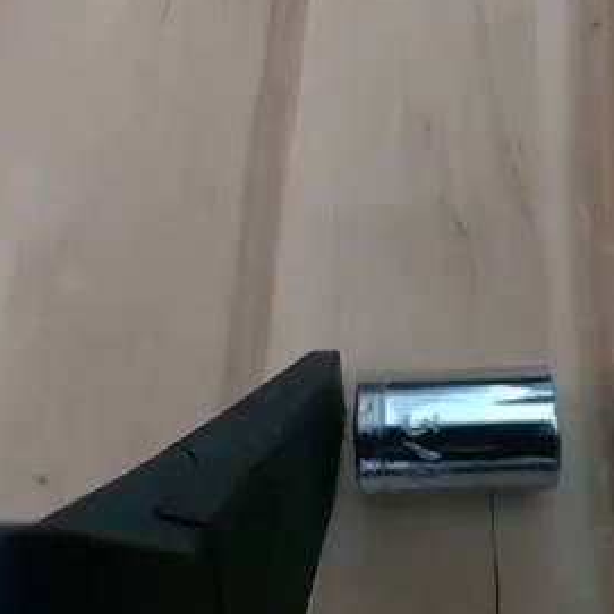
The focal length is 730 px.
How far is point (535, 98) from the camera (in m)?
0.131
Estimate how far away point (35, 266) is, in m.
0.120
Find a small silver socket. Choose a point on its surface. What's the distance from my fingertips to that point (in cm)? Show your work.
Where the fingertips would meet: pixel (485, 377), depth ≈ 10.9 cm
Small silver socket: pixel (458, 433), depth ≈ 9.5 cm
Ahead = object depth - fingertip depth = 9.5 - 10.9 = -1.4 cm
Right of the fingertips ≈ -0.5 cm
Down from the fingertips ≈ 0.5 cm
Straight-line distance = √(ahead² + right² + down²) = √((-1.4)² + (-0.5)² + 0.5²) = 1.6 cm
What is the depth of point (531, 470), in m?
0.095
